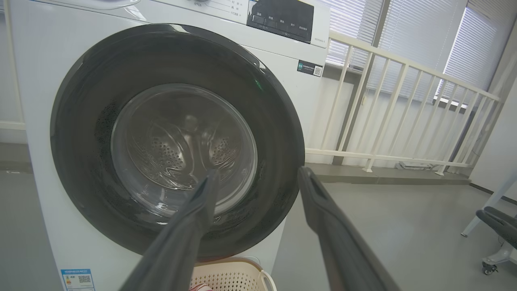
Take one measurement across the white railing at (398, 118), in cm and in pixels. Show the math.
Physical size ≈ 93.0 cm
Opposite edges: (385, 160), (417, 63)
Apparent size = √((417 − 385)² + (160 − 63)²) = 102 px
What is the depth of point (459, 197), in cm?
193.4
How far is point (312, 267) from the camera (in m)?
0.81
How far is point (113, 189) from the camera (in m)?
0.42
